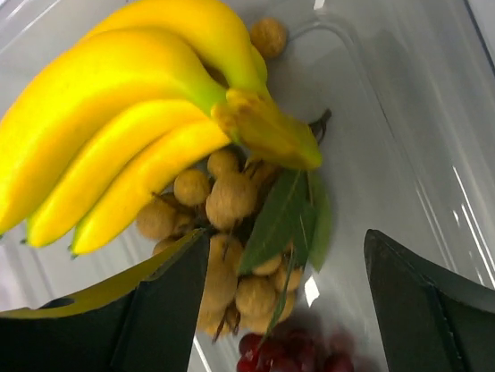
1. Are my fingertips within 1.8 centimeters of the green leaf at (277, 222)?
No.
